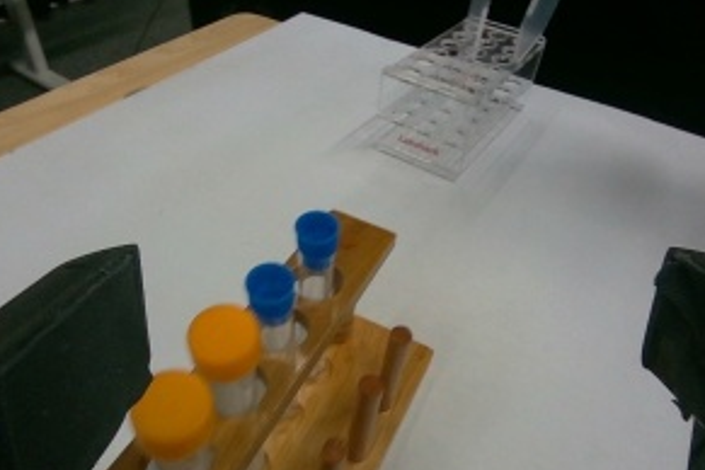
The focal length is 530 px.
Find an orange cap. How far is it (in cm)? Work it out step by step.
Location: (173, 417)
Endpoints: (173, 371), (173, 459)
Size in the image = 459 − 371 = 88 px
True size ≈ 2.2 cm
Depth = focal length × true size ÷ size in the image = 530 × 2.2 ÷ 88 = 13.2 cm
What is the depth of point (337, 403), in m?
0.26
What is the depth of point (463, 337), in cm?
31.4
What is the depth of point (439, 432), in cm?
26.8
